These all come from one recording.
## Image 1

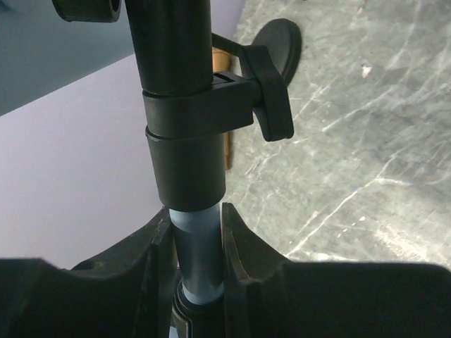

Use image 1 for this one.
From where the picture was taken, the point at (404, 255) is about 9.2 inches away.
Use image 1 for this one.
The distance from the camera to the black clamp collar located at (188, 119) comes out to 3.4 inches.
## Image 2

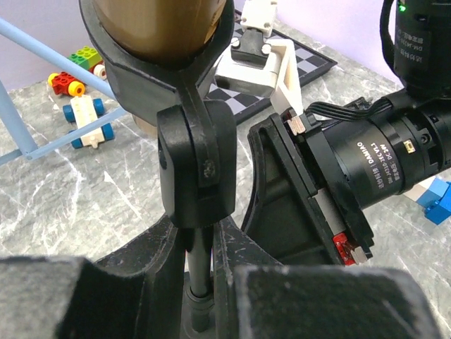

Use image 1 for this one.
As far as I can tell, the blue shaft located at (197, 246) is 4.5 inches from the camera.
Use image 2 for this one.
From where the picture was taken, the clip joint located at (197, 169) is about 3.1 inches away.
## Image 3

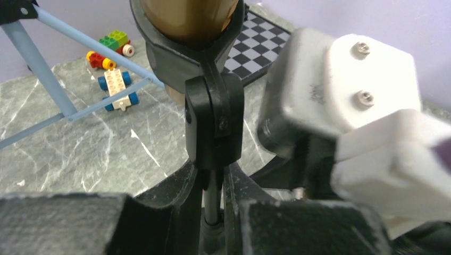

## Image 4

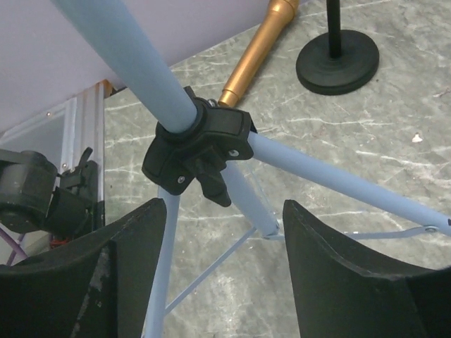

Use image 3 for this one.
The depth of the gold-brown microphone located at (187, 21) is 2.9 inches.
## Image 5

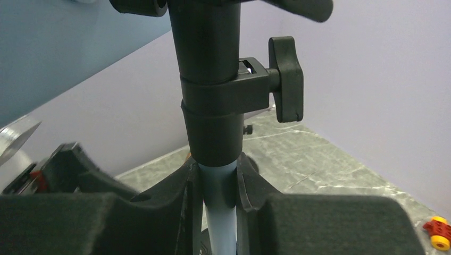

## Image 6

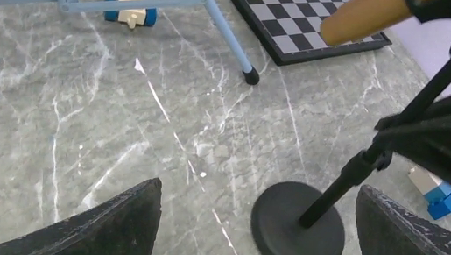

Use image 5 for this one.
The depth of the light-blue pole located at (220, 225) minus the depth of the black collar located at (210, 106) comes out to 1.6 inches.
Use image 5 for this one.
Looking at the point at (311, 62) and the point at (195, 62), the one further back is the point at (311, 62).
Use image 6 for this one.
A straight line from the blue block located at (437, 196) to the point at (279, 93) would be 11.1 inches long.
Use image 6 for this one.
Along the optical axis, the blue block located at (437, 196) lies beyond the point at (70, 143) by 4.9 inches.
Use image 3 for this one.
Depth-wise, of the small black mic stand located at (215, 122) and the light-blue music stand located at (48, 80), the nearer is the small black mic stand.
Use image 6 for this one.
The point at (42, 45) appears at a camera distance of 18.0 inches.
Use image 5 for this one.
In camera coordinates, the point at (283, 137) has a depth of 28.4 inches.
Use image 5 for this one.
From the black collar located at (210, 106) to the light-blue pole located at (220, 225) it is 2.9 inches.
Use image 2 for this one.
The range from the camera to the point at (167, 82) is 3.2 inches.
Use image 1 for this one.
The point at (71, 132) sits 22.7 inches from the camera.
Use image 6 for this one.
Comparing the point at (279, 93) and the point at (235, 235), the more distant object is the point at (279, 93).
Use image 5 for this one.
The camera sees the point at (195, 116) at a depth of 3.6 inches.
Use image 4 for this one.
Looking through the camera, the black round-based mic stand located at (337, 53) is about 16.5 inches away.
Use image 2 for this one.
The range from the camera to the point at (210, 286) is 5.3 inches.
